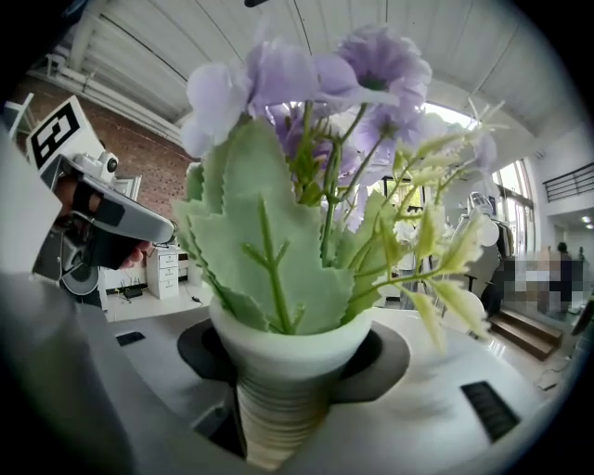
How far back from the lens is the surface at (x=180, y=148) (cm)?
194.8 cm
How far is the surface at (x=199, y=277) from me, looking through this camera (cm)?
222.6 cm
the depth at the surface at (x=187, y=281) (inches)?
89.5 in
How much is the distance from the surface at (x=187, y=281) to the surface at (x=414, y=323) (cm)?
322.5 cm
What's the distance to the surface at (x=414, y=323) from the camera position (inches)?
9.4 in
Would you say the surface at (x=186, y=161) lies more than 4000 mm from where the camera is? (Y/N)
N
